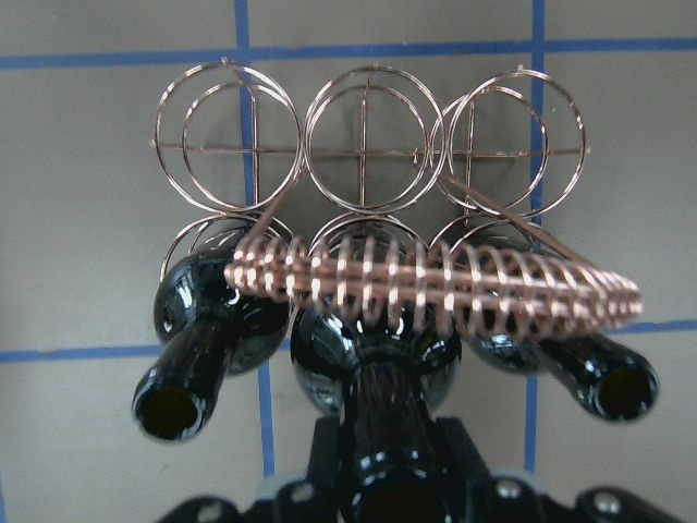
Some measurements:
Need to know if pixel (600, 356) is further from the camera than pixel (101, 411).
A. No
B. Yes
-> A.
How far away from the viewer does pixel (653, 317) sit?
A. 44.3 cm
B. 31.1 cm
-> A.
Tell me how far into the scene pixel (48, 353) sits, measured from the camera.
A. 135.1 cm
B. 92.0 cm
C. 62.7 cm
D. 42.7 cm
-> D.
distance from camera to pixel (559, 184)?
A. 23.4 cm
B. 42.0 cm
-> B.
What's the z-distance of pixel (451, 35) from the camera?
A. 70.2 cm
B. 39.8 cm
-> B.
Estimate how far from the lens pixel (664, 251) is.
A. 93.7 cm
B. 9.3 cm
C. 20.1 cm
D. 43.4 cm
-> D.
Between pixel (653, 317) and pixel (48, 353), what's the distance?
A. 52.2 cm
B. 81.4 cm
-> A.
